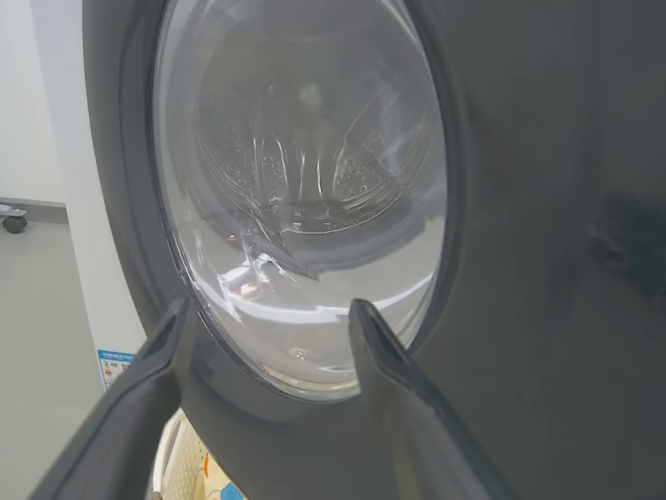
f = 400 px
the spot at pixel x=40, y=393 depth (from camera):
60.3 centimetres
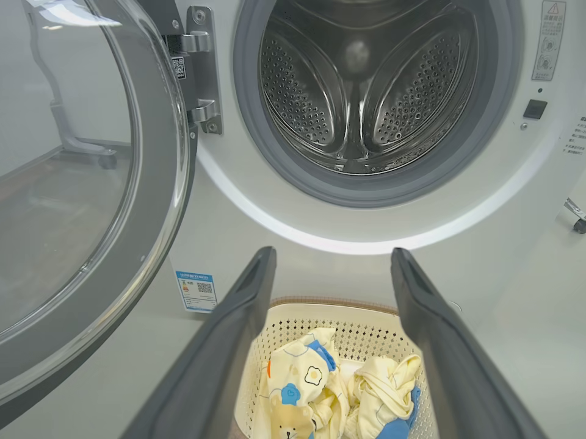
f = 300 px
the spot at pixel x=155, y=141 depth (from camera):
26.7 centimetres
